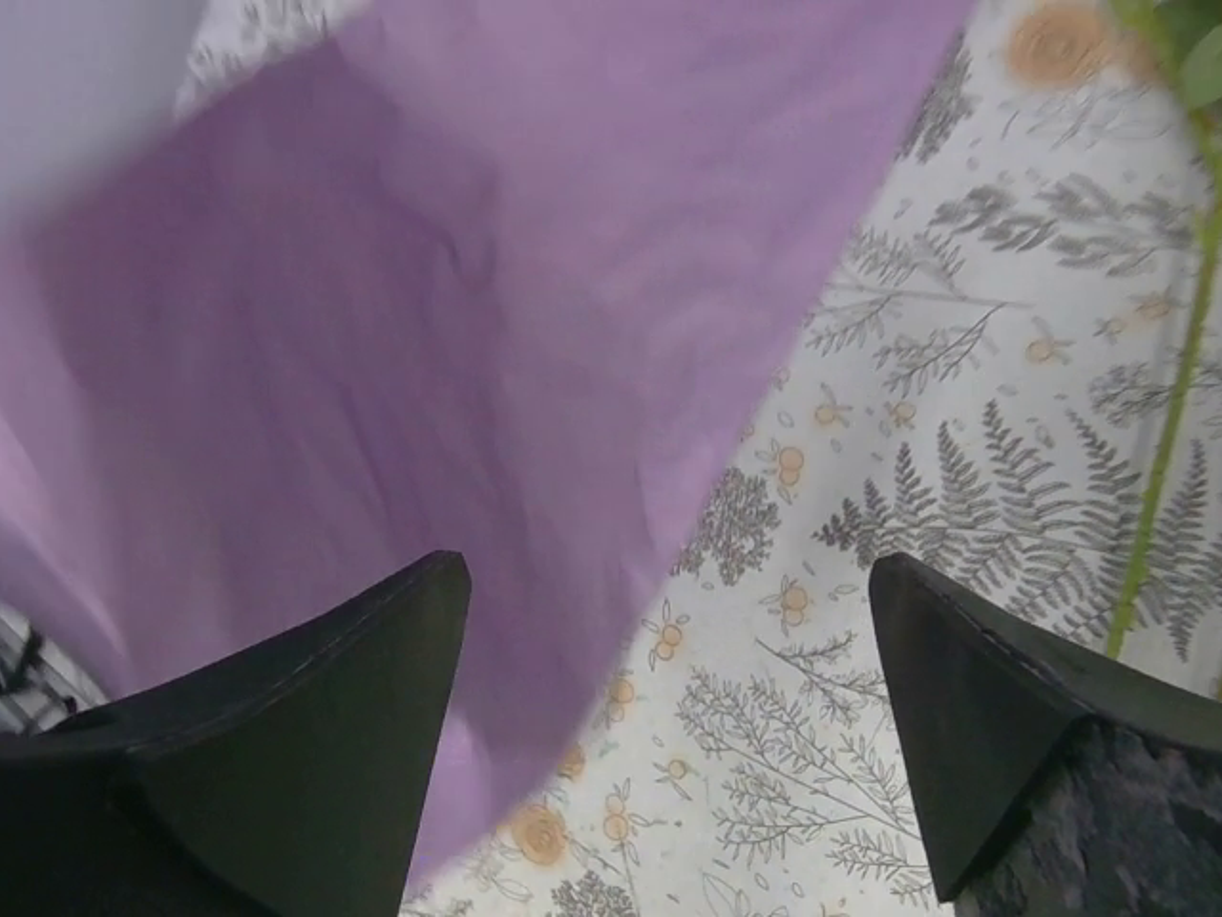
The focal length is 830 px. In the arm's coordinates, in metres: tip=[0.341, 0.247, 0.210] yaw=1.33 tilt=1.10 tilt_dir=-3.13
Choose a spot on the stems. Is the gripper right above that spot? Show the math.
Stems: at (1182, 386)
Where the gripper would land: (903, 586)
Offset right in the picture ≈ 0.104 m
Offset up in the picture ≈ 0.070 m
Picture right, in the arm's axes = (cos(yaw), sin(yaw)) = (cos(1.33), sin(1.33)) = (0.238, 0.971)
Picture up, in the arm's axes = (-sin(yaw), cos(yaw)) = (-0.971, 0.238)
Move = offset right · picture right + offset up · picture up = 0.104 · (0.238, 0.971) + 0.070 · (-0.971, 0.238) = (-0.043, 0.118) m
Goal = tip + move = (0.341, 0.247) + (-0.043, 0.118) = (0.298, 0.365) m
Distance to move = √((-0.043)² + 0.118²) = 0.126 m
Lined up (within 0.02 m)? 0.126 ≥ 0.02, so no
